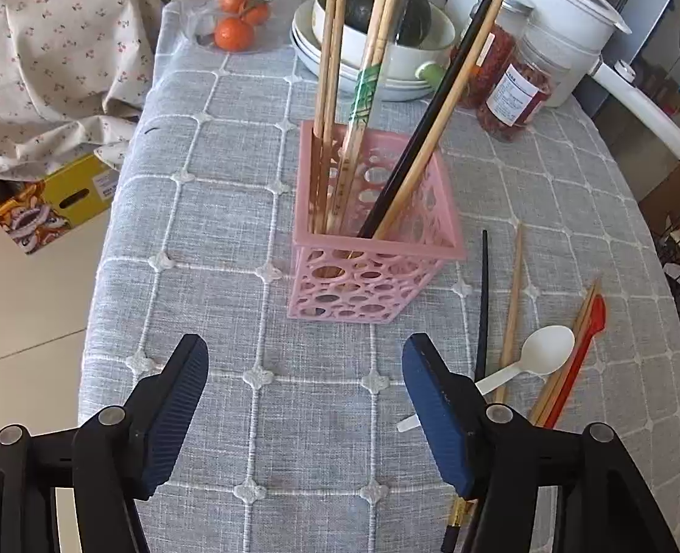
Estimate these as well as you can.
[request] How much further from the lens than the pink perforated utensil holder seen at 374,254 is the wooden chopstick seen at 514,303? Use cm.
[reply] 10.8 cm.
[request] How far apart are the grey checked tablecloth seen at 221,212 and the red utensil seen at 587,352 in real space, point to point? Use cm.
[reply] 33.0 cm.
[request] Estimate depth: the red utensil seen at 587,352. Use cm.
[reply] 27.8 cm.
[request] Which one is closer to the lens, the point at 403,430 or the grey checked tablecloth seen at 221,212, in this image?
[reply] The point at 403,430.
